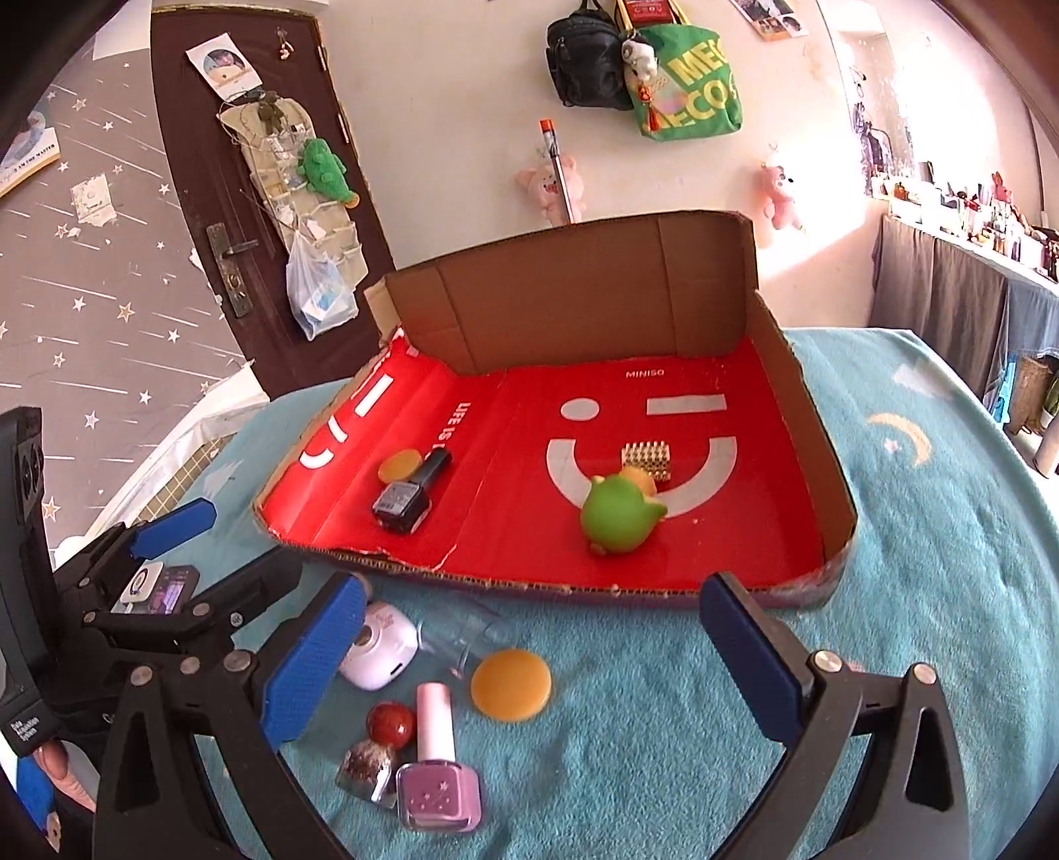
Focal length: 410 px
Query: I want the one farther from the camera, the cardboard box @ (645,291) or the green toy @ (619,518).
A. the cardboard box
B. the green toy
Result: A
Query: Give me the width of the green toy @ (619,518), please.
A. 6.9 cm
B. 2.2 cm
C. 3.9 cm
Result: C
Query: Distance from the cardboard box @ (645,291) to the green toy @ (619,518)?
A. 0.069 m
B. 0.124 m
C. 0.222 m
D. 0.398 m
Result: C
